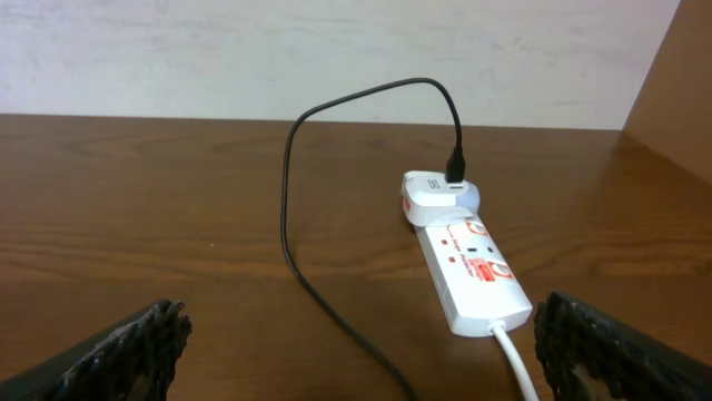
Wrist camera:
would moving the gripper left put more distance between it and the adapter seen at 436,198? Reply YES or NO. YES
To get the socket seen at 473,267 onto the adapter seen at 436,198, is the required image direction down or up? up
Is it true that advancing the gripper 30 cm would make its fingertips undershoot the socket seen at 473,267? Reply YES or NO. NO
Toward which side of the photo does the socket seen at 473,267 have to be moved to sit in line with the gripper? left
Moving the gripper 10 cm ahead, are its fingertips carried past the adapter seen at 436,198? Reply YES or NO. NO
